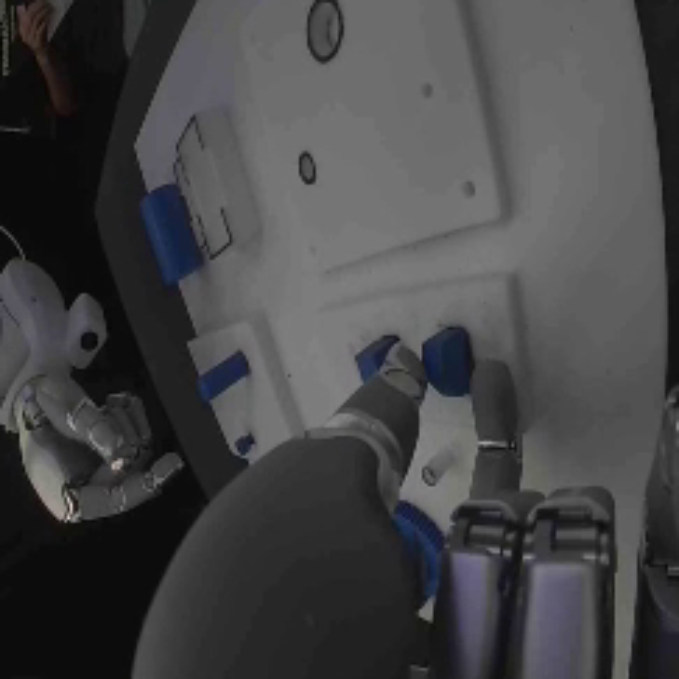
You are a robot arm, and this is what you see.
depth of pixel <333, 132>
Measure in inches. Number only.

6.3

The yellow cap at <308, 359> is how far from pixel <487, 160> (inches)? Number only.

No yellow cap visible

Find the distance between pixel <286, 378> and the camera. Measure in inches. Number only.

10.9

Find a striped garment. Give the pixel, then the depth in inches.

No striped garment visible

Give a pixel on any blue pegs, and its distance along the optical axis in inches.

<445, 361>, 5.4 inches

